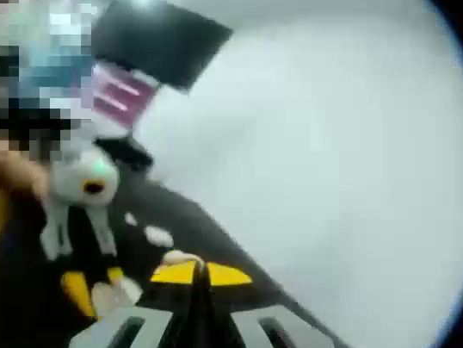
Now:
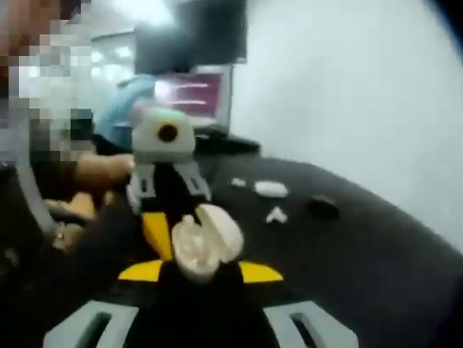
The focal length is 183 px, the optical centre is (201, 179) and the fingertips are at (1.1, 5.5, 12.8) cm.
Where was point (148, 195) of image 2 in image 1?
[65, 251]
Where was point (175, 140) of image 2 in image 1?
[98, 193]
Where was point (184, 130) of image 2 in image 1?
[109, 186]
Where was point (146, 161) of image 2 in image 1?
[63, 203]
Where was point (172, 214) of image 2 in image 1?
[88, 274]
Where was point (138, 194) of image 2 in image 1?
[57, 248]
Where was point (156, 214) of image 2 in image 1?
[75, 275]
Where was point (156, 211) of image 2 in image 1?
[75, 270]
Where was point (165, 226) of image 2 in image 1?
[85, 288]
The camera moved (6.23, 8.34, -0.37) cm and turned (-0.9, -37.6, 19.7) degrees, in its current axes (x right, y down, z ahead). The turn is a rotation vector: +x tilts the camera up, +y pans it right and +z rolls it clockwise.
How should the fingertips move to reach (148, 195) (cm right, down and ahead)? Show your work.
Same point in image 1: (65, 251)
Lens distortion: too large to triangulate
Estimated depth ≈ 18.0 cm
Right of the camera ≈ -5.4 cm
Down from the camera ≈ 1.7 cm
From the fingertips = (right, down, depth) − fingertips = (-5.4, 1.7, 18.0) − (1.1, 5.5, 12.8) = (-6.5, -3.8, 5.2) cm
Would the fingertips close on that exact spot? no
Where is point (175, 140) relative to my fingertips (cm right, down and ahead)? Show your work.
Same point in image 1: (98, 193)
Lens distortion: too large to triangulate
Estimated depth ≈ 21.2 cm
Right of the camera = (x − centre x) × depth ÷ focal length = (175 − 201) × 21.2 ÷ 183 = -3.0 cm
Down from the camera = (y − centre y) × depth ÷ focal length = (140 − 179) × 21.2 ÷ 183 = -4.5 cm
From the fingertips = (right, down, depth) − fingertips = (-3.0, -4.5, 21.2) − (1.1, 5.5, 12.8) = (-4.1, -10.0, 8.4) cm
Would the fingertips close on that exact spot? no
